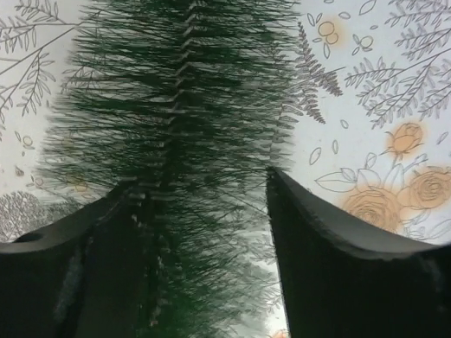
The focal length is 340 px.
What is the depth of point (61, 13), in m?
0.20
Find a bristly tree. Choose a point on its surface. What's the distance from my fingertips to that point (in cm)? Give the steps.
Where the fingertips would meet: at (208, 178), depth ≈ 14.9 cm
Bristly tree: at (173, 111), depth ≈ 20.4 cm
Forward = object depth − fingertip depth = 20.4 − 14.9 = 5.5 cm
Right of the fingertips ≈ -2.2 cm
Down from the fingertips ≈ -3.3 cm
Distance = √(forward² + right² + down²) = √(5.5² + (-2.2)² + (-3.3)²) = 6.8 cm
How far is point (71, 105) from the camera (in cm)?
20.9
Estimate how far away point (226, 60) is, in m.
0.20
